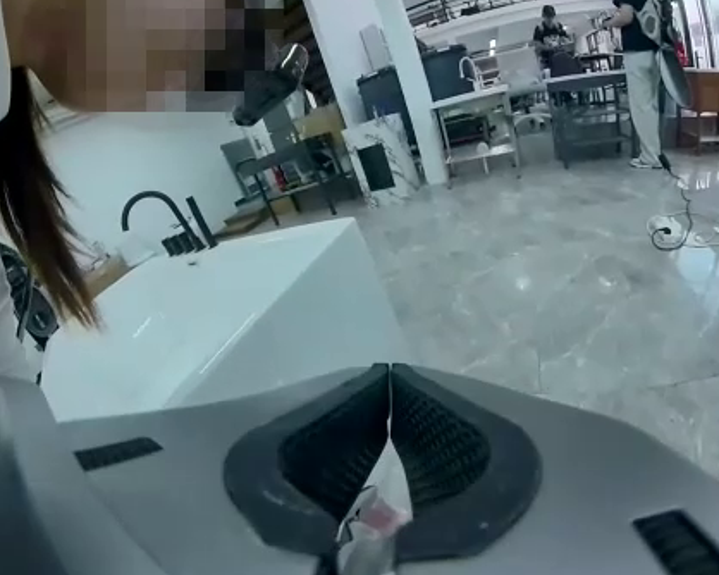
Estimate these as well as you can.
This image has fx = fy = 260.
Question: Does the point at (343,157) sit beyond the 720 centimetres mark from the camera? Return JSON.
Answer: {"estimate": false}

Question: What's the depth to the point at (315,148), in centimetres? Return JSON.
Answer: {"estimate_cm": 249.8}

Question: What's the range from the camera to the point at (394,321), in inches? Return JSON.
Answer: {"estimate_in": 30.6}

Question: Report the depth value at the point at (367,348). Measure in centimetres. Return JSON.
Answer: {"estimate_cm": 63.4}

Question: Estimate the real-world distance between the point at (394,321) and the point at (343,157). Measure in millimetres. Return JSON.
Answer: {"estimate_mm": 2754}

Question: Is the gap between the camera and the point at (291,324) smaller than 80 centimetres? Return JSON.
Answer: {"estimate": true}

